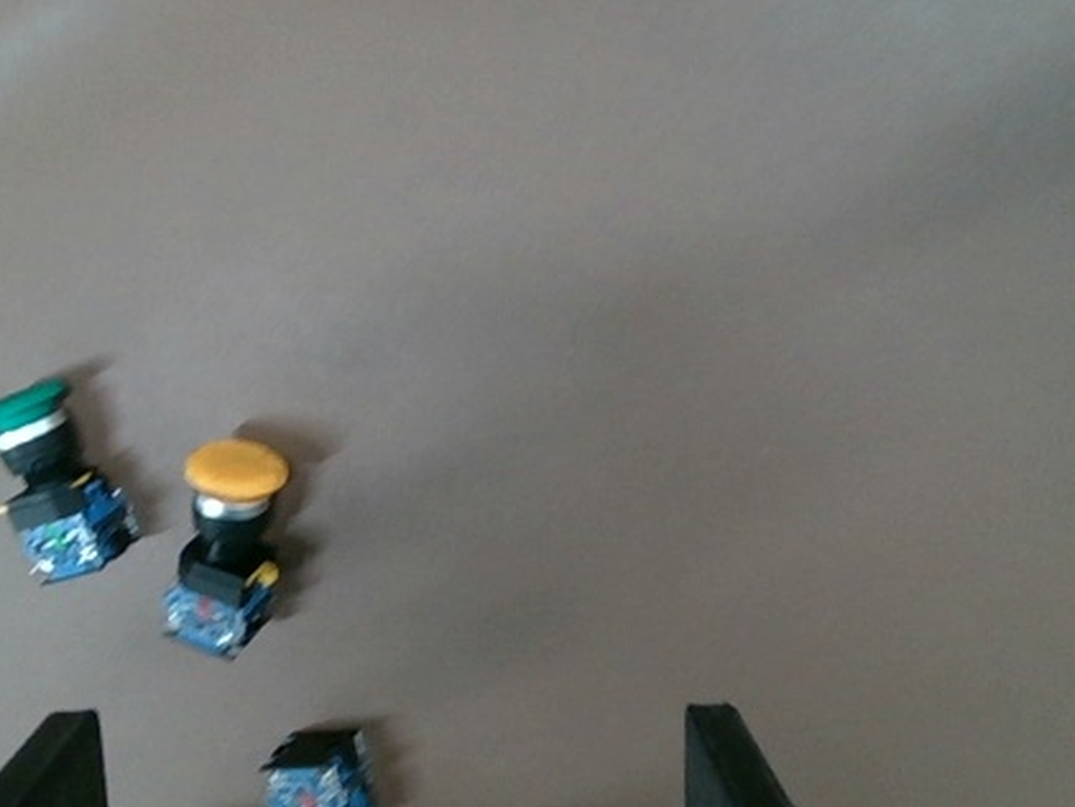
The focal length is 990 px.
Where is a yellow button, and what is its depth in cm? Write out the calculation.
Position in the image: (241, 473)
Endpoints: (185, 471), (287, 471)
Size in the image = 287 − 185 = 102 px
Physical size ≈ 3.7 cm
Depth = focal length × physical size ÷ size in the image = 990 × 3.7 ÷ 102 = 35.9 cm
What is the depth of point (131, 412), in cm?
40.7
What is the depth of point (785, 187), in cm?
31.8
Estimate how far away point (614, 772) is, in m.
0.384
